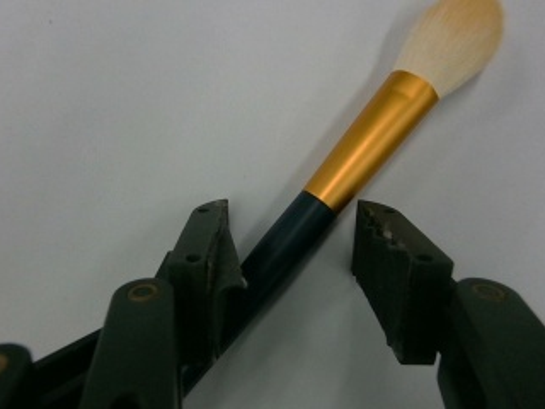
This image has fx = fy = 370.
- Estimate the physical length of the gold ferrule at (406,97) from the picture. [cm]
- approximately 4.7 cm
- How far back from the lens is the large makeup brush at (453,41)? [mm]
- approximately 108 mm
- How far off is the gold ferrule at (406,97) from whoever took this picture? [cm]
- approximately 10.9 cm
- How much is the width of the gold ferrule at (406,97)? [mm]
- approximately 14 mm
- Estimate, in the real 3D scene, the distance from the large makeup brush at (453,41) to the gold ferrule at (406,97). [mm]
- approximately 21 mm
